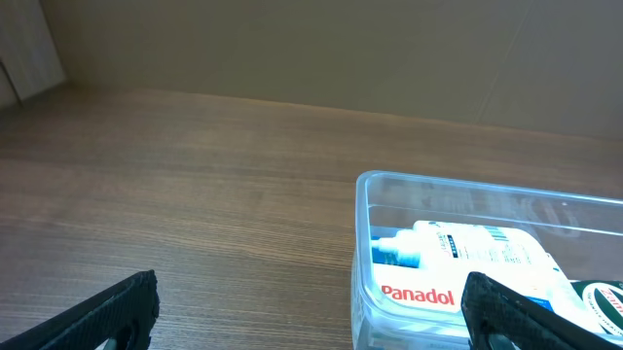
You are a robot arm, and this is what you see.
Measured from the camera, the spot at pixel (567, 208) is 28.2 centimetres away.
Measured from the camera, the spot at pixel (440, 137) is 55.9 centimetres away.
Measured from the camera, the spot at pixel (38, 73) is 58.3 centimetres away.
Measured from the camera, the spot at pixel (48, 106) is 54.6 centimetres away.
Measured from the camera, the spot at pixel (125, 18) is 56.6 centimetres away.
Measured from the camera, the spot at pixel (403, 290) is 21.4 centimetres away.
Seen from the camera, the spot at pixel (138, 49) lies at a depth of 59.7 centimetres.
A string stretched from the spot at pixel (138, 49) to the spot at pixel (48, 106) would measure 18.5 centimetres.
